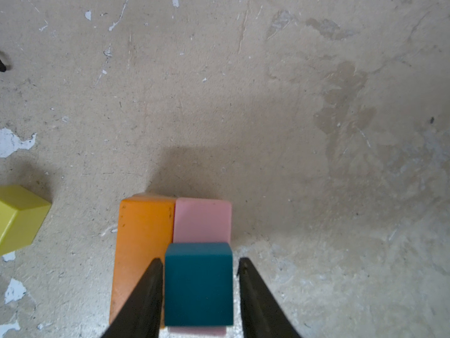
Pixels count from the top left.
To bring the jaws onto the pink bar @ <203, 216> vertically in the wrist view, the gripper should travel 0.010 m up.
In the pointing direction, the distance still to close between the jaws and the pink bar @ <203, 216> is 0.022 m.
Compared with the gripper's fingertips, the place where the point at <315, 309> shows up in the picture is lower.
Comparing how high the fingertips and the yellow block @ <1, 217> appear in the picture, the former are lower.
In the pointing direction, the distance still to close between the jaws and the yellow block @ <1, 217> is 0.033 m.
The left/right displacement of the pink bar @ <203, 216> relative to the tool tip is 0.003 m to the right.
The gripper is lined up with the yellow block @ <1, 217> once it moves 0.114 m to the left and 0.000 m up.
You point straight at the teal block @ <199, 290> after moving 0.001 m to the right and 0.004 m down.
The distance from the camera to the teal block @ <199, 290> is 0.092 m.
